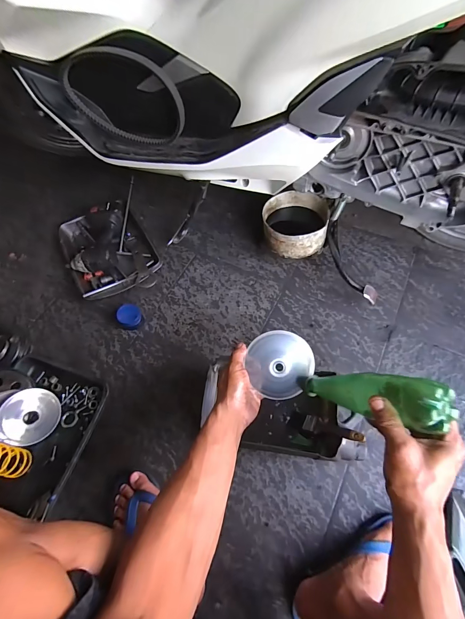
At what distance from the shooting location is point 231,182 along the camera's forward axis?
81.7 cm

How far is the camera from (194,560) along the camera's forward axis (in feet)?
1.10

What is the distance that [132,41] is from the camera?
25.83 inches

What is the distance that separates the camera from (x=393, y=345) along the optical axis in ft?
2.47

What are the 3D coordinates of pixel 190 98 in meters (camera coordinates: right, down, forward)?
(-0.096, -0.479, 0.679)

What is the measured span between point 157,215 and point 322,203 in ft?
1.74

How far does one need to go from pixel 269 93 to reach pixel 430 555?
0.71 meters

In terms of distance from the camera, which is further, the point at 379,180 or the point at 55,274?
the point at 55,274

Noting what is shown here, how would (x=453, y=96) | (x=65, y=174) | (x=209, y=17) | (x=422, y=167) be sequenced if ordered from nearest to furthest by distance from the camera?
(x=453, y=96) < (x=209, y=17) < (x=422, y=167) < (x=65, y=174)

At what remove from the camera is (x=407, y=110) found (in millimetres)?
546

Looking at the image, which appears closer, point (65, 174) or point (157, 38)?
point (157, 38)

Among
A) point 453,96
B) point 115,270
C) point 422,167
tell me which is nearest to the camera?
point 453,96

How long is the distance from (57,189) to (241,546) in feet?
3.96

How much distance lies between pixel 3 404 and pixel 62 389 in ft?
0.40

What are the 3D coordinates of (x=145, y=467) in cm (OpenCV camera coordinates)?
(-19.2, 35.1, 66.2)

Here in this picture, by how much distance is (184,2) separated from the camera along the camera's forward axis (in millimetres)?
583

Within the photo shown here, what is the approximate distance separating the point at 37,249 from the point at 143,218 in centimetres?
36.3

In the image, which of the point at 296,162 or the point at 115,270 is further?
the point at 115,270

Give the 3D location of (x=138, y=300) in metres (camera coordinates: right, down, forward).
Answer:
(-0.269, -0.025, 0.857)

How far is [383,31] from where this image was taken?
408 millimetres

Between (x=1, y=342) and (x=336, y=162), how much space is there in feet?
3.19

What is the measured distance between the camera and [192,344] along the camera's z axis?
0.79 metres

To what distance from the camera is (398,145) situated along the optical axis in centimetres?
62.1
